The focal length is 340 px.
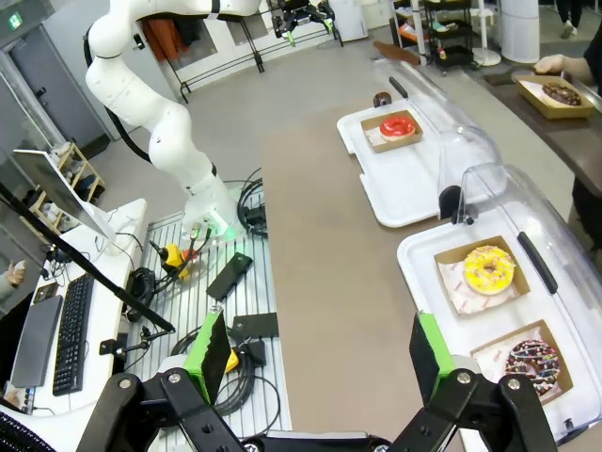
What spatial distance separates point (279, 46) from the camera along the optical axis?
3.825m

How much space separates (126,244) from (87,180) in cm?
273.2

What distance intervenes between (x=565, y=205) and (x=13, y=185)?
4489mm

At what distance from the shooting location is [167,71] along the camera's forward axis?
3848 millimetres

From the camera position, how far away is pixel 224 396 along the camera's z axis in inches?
27.88

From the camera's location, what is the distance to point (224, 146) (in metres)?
2.832

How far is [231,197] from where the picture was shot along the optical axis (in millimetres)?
1062

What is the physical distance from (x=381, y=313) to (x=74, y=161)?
354.7 cm

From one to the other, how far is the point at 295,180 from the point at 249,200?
0.270 m

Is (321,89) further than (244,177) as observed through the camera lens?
Yes

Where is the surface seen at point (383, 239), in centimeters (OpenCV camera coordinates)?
(16.8, 1.2, 68.3)

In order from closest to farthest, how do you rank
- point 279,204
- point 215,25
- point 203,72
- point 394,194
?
point 394,194, point 279,204, point 215,25, point 203,72

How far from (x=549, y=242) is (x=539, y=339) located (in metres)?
0.162

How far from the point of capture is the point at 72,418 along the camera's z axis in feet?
2.169

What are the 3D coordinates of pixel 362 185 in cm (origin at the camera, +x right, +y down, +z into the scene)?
(14.0, -11.1, 76.4)

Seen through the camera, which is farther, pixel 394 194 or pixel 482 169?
pixel 394 194

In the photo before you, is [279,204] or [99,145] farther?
[99,145]

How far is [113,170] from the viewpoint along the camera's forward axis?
348.6cm

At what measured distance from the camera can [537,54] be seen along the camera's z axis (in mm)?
2366

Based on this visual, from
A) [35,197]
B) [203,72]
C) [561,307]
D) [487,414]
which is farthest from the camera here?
[203,72]

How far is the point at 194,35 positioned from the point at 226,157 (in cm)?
216.1

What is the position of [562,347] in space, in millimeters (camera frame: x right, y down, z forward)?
(431, 188, 418)

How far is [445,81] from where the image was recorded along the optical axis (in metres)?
2.574
